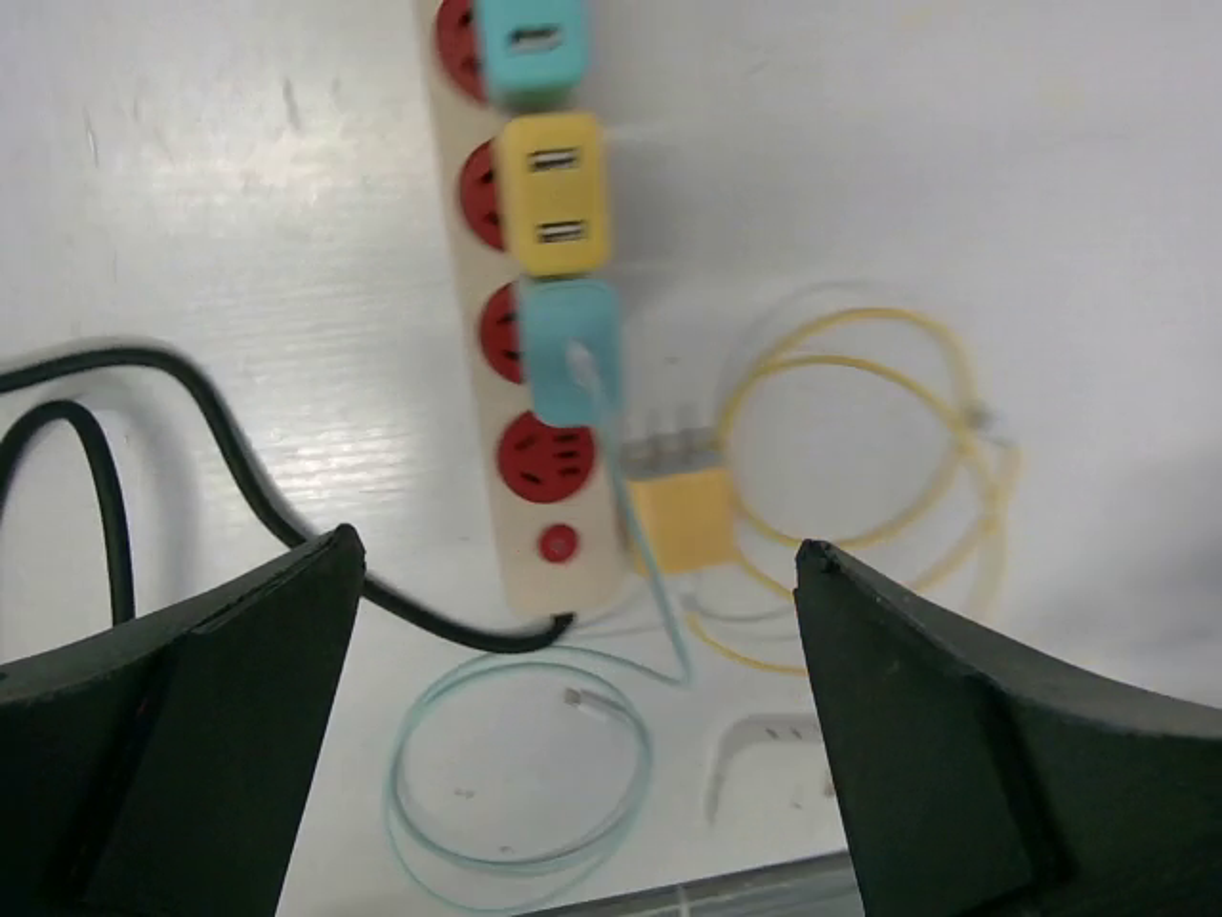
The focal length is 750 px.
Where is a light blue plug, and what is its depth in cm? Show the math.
Position in the image: (562, 314)
Opposite edges: (568, 281), (574, 424)
Apparent span = √((574 - 568)² + (424 - 281)²) = 143 px
Physical span ≈ 4.3 cm
Depth = focal length × physical span / apparent span = 750 × 4.3 / 143 = 22.6 cm
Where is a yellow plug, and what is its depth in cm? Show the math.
Position in the image: (548, 153)
Opposite edges: (545, 116), (560, 275)
Apparent span = √((560 - 545)² + (275 - 116)²) = 160 px
Physical span ≈ 4.1 cm
Depth = focal length × physical span / apparent span = 750 × 4.1 / 160 = 19.2 cm
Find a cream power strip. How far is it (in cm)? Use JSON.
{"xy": [558, 533], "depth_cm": 28.4}
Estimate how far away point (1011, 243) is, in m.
0.311
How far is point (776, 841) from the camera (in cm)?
39.6
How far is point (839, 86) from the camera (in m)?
0.280
